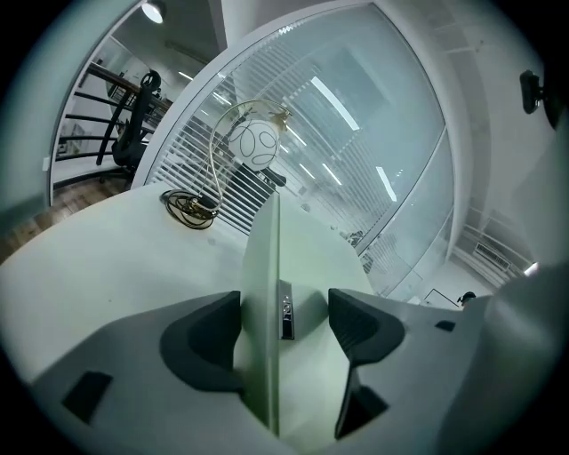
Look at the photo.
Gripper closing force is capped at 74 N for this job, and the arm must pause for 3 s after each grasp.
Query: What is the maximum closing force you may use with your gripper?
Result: My gripper's closing force is capped at 74 N.
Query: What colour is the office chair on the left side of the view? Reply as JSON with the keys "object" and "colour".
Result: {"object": "office chair", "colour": "black"}
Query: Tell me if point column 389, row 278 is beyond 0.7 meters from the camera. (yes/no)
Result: Yes.
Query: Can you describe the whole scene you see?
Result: My two gripper fingers are on either side of a pale, upright object in an indoor room that looks like an office. A white tabletop lies beyond it with some coiled cable on it, and behind that are large glass panels with blinds and reflected ceiling lights. An office chair stands off to the left over a wooden-looking floor.
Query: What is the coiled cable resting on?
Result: The white tabletop.
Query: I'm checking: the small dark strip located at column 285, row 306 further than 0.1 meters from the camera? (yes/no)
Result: No.
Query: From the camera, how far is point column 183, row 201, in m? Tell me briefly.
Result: About 0.313 meters.
